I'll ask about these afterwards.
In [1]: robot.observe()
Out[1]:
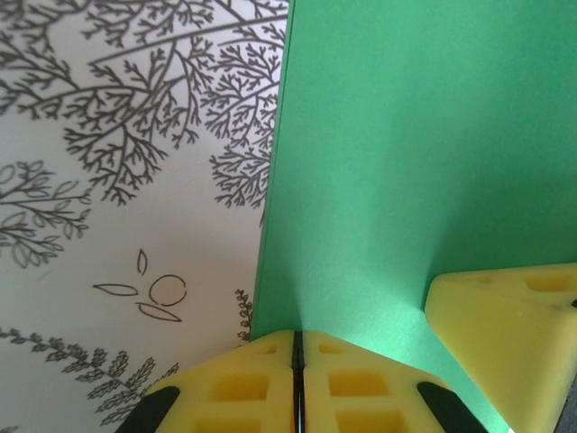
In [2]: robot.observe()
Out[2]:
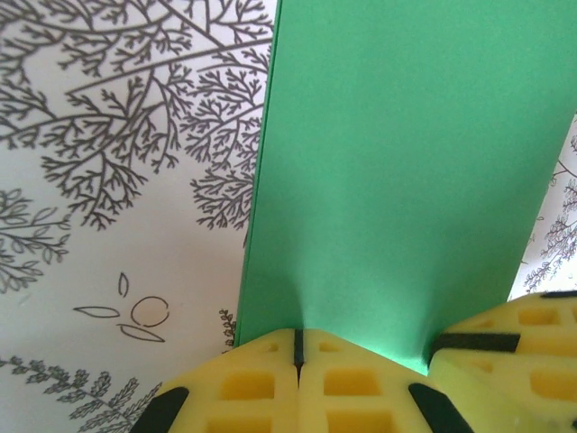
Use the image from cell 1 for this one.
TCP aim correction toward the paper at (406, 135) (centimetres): 2.6 right, 5.2 up
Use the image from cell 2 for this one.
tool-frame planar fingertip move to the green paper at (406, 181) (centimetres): 2.8 right, 4.0 up
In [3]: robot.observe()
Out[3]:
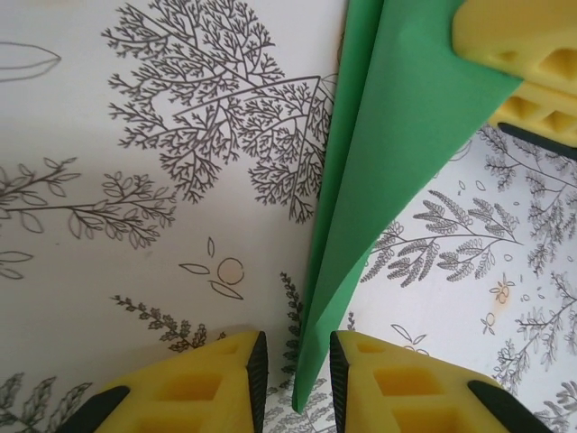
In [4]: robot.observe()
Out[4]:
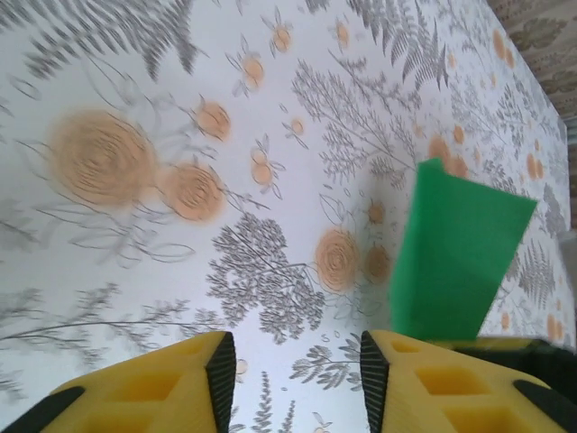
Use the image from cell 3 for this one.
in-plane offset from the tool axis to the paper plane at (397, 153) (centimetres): 2.7 right, 4.5 up
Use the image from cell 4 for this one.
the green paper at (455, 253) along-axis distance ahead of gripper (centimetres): 11.0
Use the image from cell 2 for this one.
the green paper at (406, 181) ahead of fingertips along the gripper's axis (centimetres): 1.6
